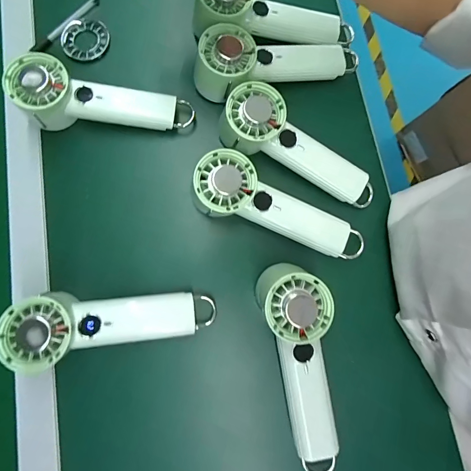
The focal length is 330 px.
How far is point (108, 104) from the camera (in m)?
0.353
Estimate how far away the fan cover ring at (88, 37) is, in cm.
42.3
